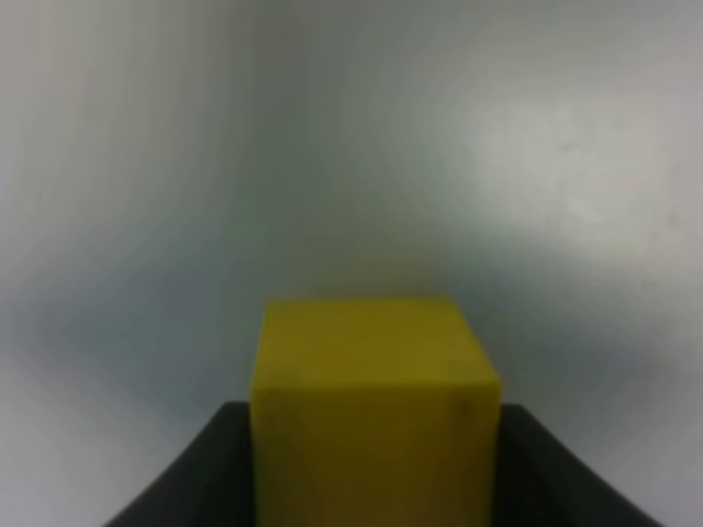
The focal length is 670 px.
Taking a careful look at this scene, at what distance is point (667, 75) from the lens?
13.0 centimetres

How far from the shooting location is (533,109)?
0.135 metres

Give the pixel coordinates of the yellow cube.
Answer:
(372, 406)

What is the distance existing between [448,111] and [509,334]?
51 millimetres

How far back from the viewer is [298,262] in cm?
15.3

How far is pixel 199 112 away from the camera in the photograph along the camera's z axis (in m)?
0.146

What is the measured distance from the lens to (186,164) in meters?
0.150

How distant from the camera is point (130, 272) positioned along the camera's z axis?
161mm

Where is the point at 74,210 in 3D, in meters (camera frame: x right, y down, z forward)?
(-0.064, -0.011, 0.156)

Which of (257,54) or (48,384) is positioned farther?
(48,384)

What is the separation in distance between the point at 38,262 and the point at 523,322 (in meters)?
0.114

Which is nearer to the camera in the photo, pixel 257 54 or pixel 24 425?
pixel 257 54

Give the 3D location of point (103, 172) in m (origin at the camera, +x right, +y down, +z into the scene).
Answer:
(-0.056, -0.020, 0.153)

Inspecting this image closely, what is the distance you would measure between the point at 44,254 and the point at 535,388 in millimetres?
119

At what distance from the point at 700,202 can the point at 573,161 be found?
26 millimetres

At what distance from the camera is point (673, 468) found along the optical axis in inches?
6.13

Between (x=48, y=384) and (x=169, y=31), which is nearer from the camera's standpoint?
(x=169, y=31)

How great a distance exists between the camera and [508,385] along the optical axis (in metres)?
0.154
